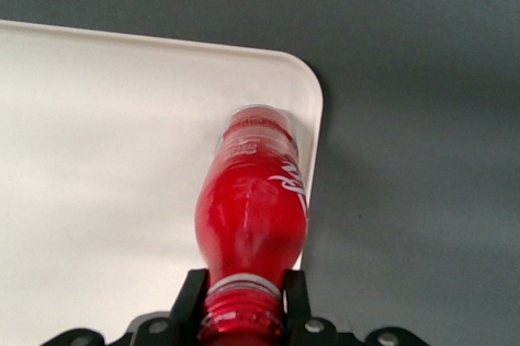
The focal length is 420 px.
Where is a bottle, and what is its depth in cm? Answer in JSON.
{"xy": [251, 220], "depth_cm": 14.7}
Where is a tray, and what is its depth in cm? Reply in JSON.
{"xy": [63, 142], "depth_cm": 30.7}
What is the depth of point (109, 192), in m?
0.31
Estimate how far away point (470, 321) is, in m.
0.31
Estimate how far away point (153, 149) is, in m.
0.30
